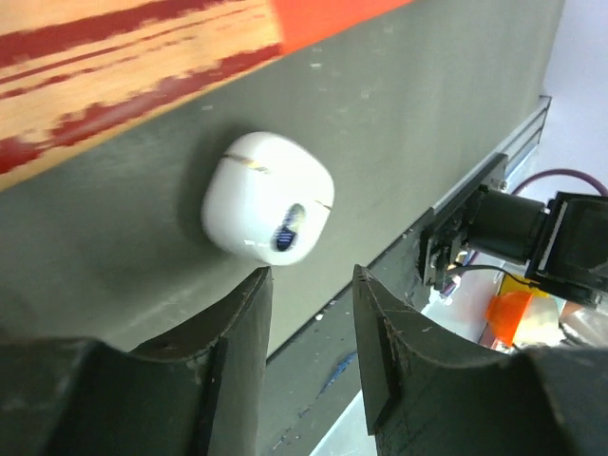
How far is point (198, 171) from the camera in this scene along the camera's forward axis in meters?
0.125

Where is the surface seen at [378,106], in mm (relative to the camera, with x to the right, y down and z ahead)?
(37, -65, 198)

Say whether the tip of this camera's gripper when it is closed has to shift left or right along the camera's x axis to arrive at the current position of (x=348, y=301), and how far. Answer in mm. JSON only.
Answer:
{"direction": "right", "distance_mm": 25}

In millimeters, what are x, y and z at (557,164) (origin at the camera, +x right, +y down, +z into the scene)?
(395, -102, 585)

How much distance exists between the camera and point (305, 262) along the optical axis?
19.4cm

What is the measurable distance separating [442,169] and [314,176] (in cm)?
19.8

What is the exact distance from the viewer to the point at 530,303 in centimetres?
68.0

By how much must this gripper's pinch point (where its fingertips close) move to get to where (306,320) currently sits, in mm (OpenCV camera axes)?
(-2, 34, 64)

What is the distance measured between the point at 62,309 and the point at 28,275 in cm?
1.5

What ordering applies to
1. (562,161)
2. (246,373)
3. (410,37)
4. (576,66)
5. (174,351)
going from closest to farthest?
(174,351) < (246,373) < (410,37) < (576,66) < (562,161)

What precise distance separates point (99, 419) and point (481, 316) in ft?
2.485

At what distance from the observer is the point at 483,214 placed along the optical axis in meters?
0.345

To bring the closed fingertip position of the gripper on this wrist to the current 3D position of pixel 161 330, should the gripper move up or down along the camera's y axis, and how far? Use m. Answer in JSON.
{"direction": "down", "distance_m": 0.018}

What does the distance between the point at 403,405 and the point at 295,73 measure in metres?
0.124

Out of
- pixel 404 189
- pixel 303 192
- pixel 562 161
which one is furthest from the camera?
pixel 562 161

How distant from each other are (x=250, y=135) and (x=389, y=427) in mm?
95

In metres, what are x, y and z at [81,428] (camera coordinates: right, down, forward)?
(-0.022, 0.020, 0.036)

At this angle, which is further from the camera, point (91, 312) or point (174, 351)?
point (91, 312)

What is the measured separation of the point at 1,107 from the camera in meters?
0.073

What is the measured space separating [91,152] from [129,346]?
67 mm

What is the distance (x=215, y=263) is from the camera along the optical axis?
0.144 meters

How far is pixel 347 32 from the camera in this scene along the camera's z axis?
16.0 centimetres

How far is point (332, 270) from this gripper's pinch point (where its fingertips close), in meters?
0.071

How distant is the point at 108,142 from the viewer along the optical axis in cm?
10.0

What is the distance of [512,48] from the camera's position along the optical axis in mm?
341

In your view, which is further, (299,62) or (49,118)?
(299,62)

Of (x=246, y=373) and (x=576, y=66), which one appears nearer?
(x=246, y=373)
